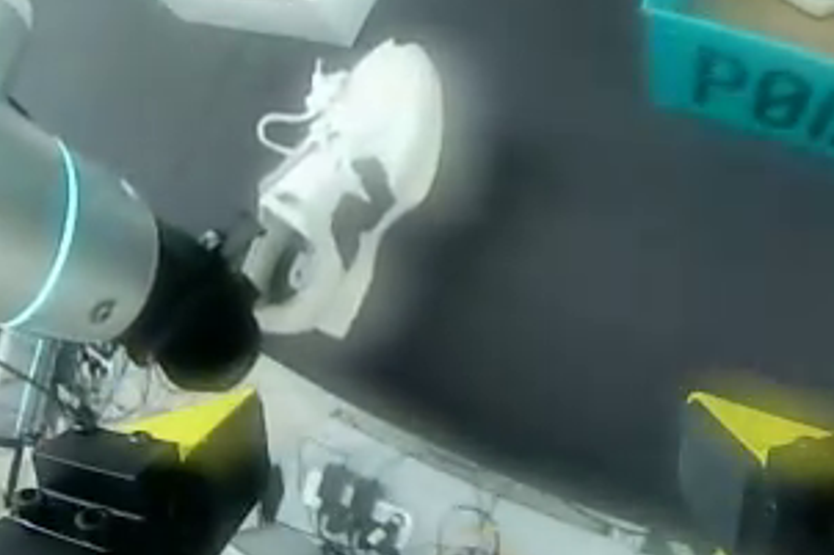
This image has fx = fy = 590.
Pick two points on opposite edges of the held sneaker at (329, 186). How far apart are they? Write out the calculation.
True size ≈ 14.5 cm
Endpoints: (262, 178), (427, 198)
Size in the image = sqrt((427 - 262)^2 + (198 - 178)^2) = 166 px
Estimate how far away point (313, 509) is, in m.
1.154
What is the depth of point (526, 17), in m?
0.663
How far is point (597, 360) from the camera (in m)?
0.521
